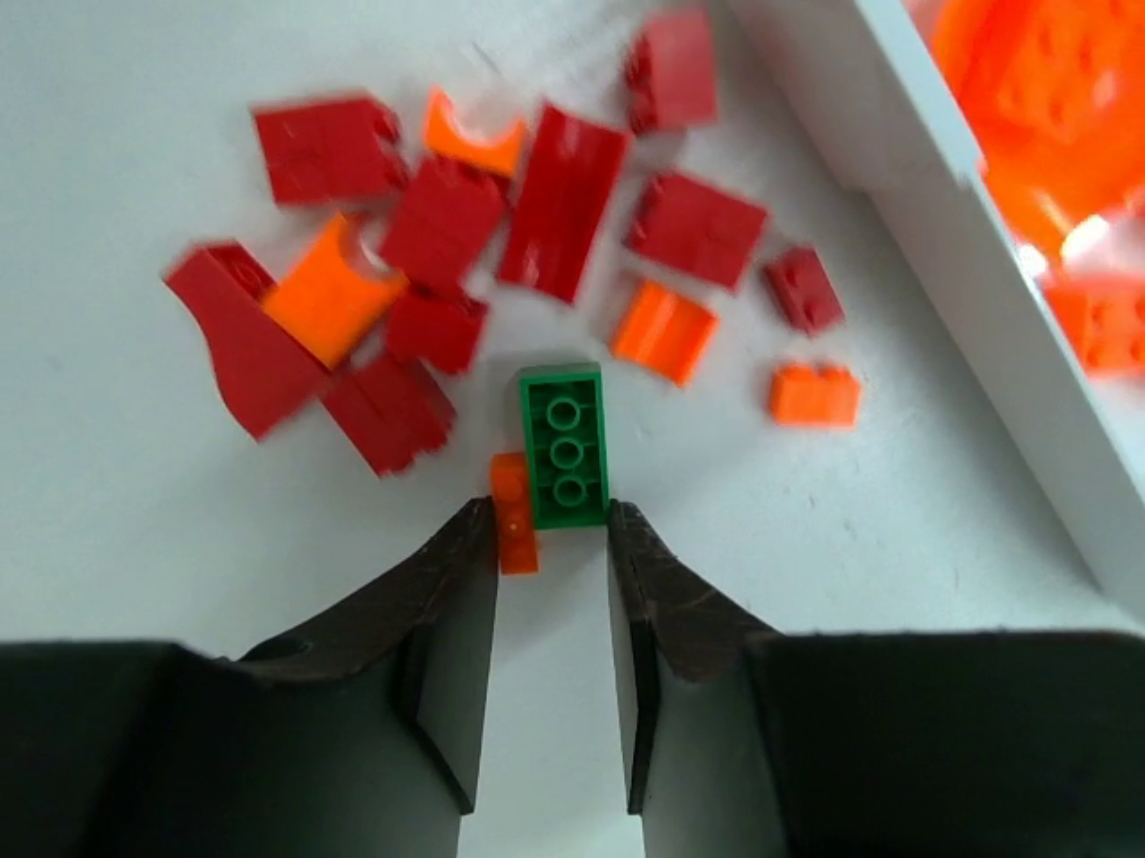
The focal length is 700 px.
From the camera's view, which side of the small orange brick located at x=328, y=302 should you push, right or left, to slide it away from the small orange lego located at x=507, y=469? right
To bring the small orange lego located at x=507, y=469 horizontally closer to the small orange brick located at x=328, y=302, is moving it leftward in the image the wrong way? no
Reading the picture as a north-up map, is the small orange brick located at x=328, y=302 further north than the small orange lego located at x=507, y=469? yes
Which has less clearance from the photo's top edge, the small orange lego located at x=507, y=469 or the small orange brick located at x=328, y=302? the small orange brick
